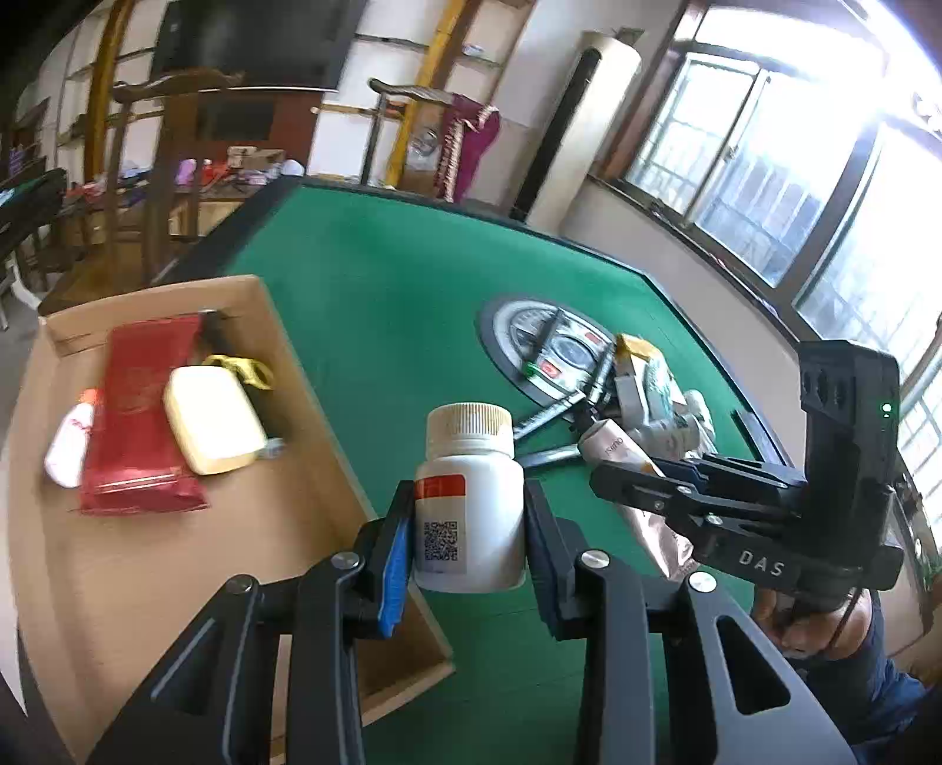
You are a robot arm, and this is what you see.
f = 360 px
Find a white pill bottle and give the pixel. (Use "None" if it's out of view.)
[470, 506]
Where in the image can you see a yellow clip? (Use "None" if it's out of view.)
[248, 368]
